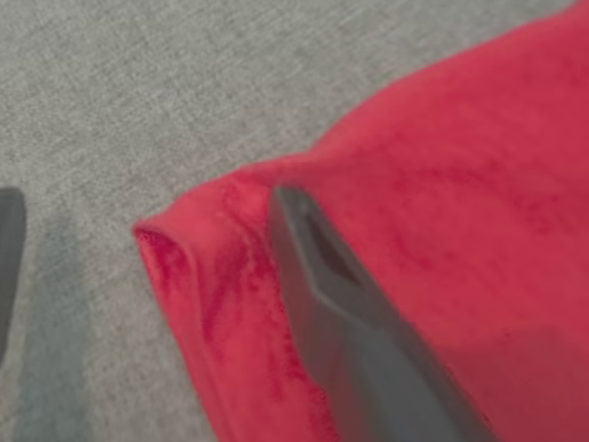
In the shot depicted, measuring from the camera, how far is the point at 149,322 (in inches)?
3.84

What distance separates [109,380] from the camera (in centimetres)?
9.5

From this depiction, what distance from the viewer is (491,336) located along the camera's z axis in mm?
90

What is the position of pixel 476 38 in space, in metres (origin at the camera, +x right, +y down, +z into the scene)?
(0.030, -0.031, 0.107)

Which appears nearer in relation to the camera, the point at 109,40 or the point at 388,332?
the point at 388,332

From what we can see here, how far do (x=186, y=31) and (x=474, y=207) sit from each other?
0.061 metres

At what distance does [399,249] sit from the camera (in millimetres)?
96

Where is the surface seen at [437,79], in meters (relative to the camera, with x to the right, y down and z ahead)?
(0.022, -0.023, 0.102)

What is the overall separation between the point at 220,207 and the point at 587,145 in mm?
54

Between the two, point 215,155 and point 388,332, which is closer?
point 388,332

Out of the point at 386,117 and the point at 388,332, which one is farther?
the point at 386,117

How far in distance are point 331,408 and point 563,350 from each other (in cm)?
3.0

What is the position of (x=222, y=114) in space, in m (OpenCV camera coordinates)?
(-0.013, -0.019, 0.109)

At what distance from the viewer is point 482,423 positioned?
2.79 inches

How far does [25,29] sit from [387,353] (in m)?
0.102

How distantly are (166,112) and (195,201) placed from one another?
0.021 meters

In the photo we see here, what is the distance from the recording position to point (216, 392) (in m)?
0.090

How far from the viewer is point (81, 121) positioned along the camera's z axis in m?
0.112

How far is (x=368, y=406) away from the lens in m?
0.073

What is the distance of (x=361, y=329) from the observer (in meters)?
0.079

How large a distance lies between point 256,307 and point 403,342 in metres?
0.026
